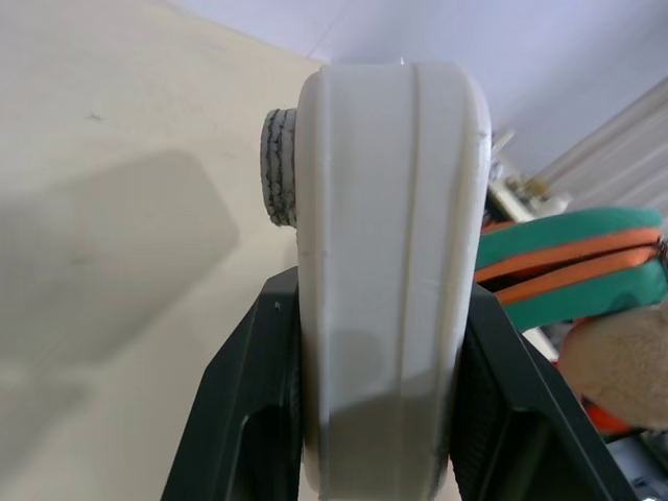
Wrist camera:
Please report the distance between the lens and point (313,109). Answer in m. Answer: That's 0.065 m.
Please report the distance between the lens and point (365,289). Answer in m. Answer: That's 0.064 m.
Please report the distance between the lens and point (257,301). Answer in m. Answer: That's 0.074 m.
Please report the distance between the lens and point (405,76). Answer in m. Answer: That's 0.065 m.
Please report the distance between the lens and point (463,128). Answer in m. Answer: That's 0.063 m.
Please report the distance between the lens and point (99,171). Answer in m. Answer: That's 0.249 m.
